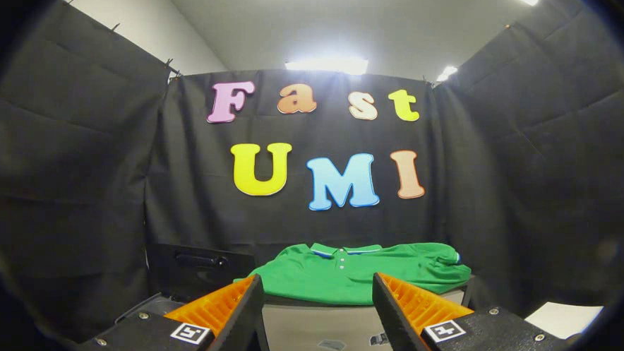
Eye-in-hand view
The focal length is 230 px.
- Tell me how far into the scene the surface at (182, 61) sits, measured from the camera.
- 1.71 meters
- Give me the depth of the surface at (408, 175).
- 1.12 meters
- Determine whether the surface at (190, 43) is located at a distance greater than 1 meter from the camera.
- Yes
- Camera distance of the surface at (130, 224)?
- 0.84 meters
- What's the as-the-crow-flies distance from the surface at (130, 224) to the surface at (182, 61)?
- 1.79 meters
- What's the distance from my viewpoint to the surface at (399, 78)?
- 1.36 meters
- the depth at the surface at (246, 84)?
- 1.35 meters
